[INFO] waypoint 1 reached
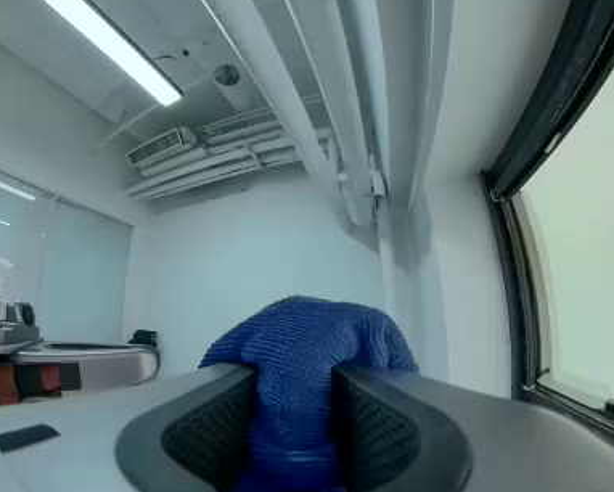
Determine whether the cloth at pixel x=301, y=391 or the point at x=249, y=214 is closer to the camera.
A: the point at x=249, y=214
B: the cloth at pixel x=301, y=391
B
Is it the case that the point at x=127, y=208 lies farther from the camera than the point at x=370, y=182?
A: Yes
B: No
A
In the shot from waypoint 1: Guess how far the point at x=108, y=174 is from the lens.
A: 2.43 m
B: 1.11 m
A
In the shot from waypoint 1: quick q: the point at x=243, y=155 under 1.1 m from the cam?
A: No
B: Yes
A
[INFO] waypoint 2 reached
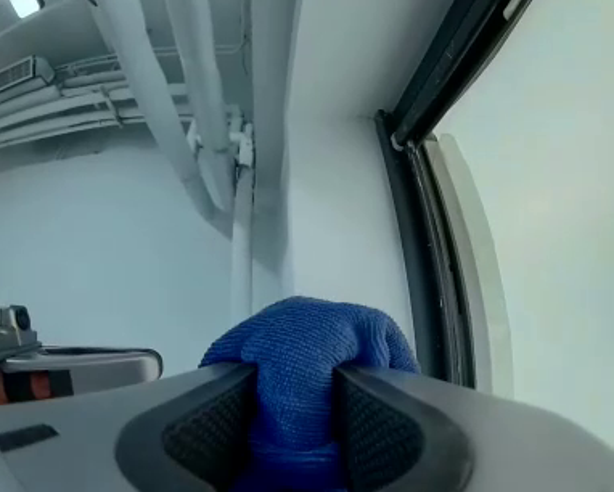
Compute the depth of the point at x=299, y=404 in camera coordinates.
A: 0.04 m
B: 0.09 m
B
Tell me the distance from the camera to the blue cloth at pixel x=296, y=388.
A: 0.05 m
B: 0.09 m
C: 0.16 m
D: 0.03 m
B
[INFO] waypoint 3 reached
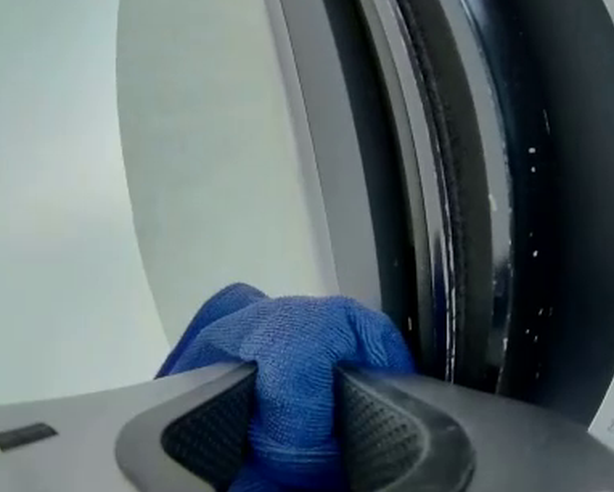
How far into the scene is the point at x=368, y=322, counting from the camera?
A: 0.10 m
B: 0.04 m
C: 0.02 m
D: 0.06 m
A
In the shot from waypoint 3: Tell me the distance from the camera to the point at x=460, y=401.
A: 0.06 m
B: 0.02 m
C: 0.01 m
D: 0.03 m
A
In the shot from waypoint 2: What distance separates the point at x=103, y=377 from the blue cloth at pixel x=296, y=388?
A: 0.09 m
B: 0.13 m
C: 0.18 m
B
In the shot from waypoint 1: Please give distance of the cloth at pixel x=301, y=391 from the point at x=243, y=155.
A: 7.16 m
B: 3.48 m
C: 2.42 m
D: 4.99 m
C
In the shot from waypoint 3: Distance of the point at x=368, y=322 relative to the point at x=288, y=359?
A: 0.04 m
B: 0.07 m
A
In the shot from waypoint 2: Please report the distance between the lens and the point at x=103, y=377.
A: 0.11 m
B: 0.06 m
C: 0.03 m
A
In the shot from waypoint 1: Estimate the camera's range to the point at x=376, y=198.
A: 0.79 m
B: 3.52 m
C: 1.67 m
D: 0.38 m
C
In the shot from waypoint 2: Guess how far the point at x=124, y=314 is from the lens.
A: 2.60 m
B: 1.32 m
B
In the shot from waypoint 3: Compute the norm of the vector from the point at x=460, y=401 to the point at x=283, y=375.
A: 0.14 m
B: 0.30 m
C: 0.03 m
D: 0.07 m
D
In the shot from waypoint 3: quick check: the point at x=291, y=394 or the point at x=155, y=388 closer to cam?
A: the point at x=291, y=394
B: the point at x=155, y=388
B
